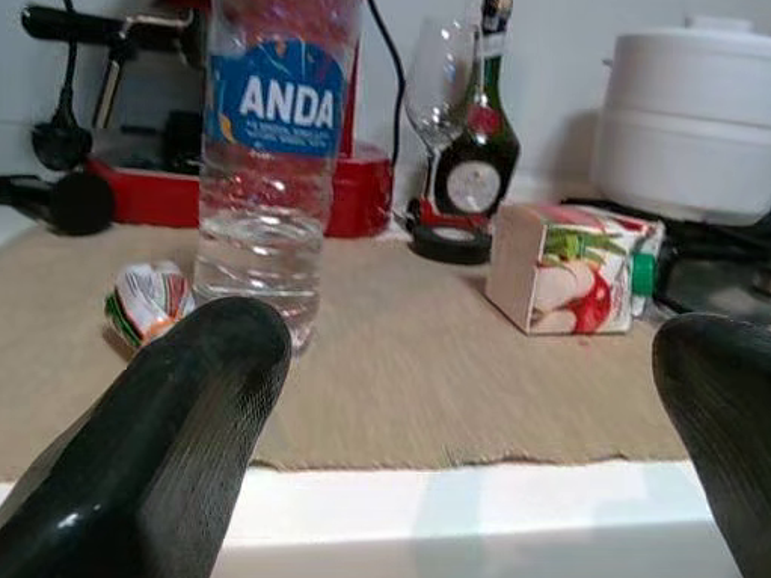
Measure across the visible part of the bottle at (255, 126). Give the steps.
Actual size ≈ 5.7 cm
Edge pixels: (205, 124), (340, 132)
Size in the image = √((340 − 205)² + (132 − 124)²) = 135 px
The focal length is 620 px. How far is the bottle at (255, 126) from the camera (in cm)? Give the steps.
Distance = focal length × actual size ÷ size in the image = 620 × 5.7 ÷ 135 = 26.2 cm
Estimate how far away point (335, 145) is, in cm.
27.6
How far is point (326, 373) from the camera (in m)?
0.287
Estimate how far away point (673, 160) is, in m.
0.578
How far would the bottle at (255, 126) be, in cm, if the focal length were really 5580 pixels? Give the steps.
Distance = focal length × actual size ÷ size in the image = 5580 × 5.7 ÷ 135 = 235.6 cm
